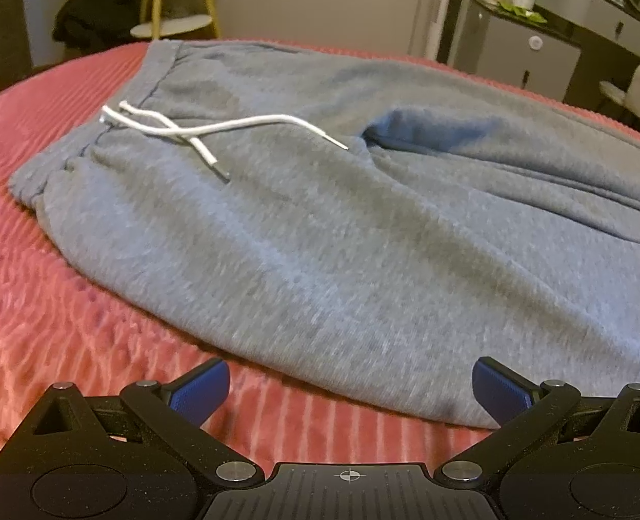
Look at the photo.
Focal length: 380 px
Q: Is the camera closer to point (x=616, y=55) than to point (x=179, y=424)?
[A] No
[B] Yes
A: A
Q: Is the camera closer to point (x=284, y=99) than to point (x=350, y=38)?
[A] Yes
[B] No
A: A
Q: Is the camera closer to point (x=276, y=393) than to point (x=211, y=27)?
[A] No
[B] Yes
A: B
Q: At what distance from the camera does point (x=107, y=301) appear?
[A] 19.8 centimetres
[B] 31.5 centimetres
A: A
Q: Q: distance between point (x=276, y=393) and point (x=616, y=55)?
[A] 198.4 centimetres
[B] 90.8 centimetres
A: A
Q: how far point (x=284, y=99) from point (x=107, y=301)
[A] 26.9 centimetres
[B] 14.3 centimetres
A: A
